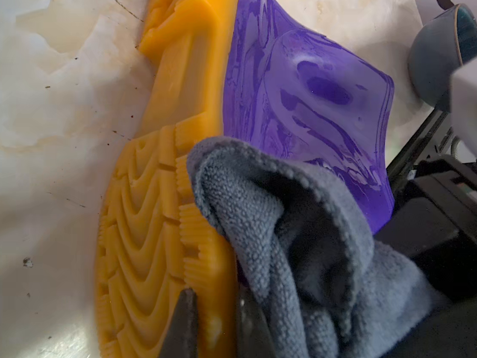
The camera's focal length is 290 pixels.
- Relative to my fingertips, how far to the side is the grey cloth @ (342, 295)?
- 0.039 m right
